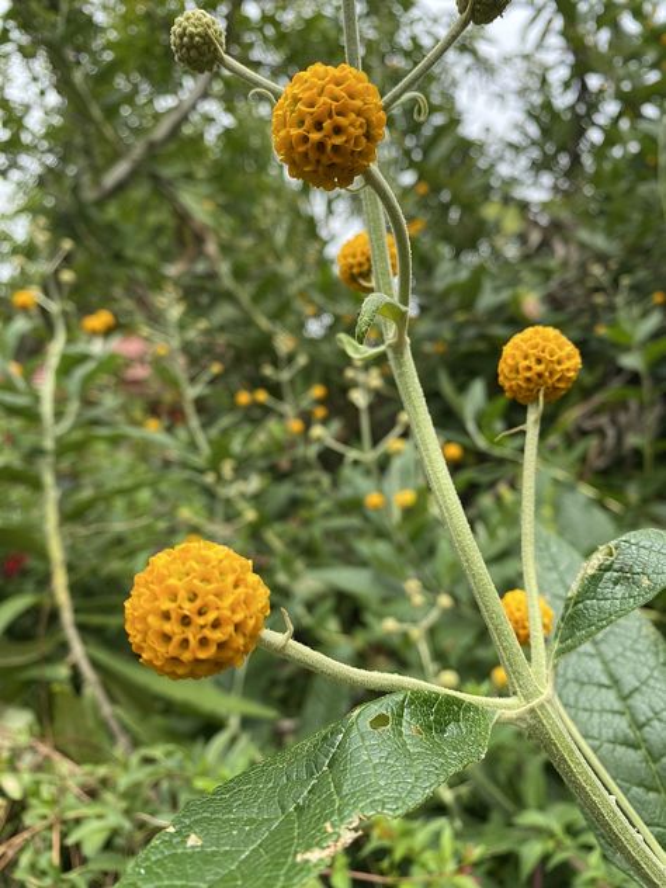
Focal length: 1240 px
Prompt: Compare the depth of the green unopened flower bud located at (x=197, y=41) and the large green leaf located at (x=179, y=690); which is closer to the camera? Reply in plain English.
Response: It looks like the green unopened flower bud is nearer.

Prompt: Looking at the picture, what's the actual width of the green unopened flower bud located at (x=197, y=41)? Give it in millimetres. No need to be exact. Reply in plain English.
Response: Somewhere near 11mm.

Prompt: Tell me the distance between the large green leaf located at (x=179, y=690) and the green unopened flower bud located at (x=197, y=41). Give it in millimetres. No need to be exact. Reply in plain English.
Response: About 228mm apart.

